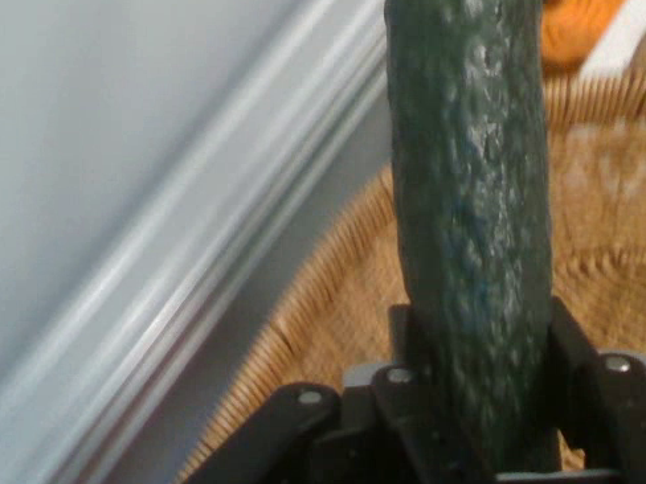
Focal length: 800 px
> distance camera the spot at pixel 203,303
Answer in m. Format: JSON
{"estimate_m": 0.427}
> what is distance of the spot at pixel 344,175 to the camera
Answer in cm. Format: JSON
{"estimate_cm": 48.7}
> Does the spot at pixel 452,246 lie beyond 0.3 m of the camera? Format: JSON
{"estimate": false}
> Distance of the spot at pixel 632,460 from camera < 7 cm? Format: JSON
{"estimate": false}
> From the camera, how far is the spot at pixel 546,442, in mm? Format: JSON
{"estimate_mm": 158}
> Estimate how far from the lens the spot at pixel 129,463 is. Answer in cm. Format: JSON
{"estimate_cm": 42.3}
